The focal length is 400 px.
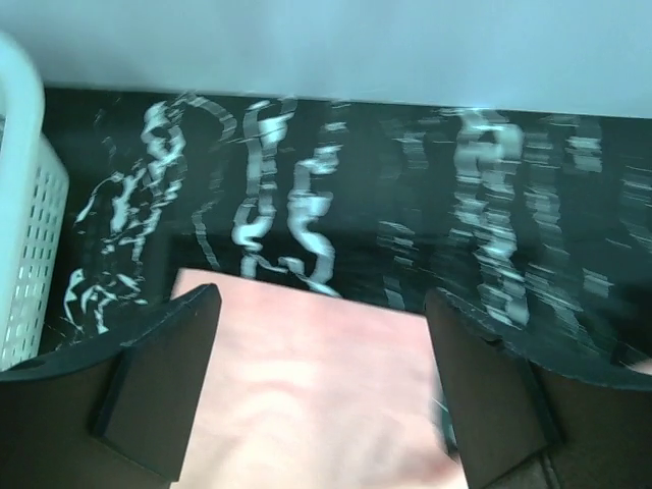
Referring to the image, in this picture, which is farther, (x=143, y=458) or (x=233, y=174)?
(x=233, y=174)

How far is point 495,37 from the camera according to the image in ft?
0.683

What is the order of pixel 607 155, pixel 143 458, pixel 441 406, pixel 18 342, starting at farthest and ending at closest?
pixel 607 155 > pixel 441 406 > pixel 18 342 > pixel 143 458

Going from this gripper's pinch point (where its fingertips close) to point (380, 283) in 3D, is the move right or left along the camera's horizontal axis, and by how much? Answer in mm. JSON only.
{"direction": "right", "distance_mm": 39}

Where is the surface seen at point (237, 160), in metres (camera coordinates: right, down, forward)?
(-0.061, -0.060, 0.272)

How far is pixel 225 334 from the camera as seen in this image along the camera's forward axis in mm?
262

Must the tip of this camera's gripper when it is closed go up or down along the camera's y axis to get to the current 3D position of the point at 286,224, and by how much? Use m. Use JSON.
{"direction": "up", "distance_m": 0.035}

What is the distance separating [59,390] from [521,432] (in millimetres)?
84

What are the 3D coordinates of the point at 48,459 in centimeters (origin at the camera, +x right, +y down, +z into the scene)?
(-4.5, 3.4, 6.4)

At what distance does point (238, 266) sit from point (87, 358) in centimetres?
18.7

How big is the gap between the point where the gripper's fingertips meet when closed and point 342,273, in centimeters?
12.5

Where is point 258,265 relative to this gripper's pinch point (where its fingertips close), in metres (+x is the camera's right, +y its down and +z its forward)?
(-0.045, -0.008, 0.119)

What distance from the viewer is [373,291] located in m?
0.274

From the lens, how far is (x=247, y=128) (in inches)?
10.78

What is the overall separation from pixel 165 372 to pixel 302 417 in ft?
0.593

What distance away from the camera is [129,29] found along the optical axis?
0.205m

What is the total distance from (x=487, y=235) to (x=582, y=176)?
9.0 cm

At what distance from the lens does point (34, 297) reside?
0.230 m

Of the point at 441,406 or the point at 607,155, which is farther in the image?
the point at 607,155

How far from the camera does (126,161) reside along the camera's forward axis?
10.39 inches

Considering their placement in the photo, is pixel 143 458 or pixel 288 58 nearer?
pixel 143 458

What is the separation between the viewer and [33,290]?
227 millimetres

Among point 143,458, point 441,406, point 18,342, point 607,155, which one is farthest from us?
point 607,155

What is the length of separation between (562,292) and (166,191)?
290 mm

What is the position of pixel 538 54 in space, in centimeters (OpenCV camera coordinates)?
(12.1, -11.1, 22.5)

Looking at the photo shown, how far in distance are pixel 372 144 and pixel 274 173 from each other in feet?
0.237

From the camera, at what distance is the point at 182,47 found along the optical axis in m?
0.223
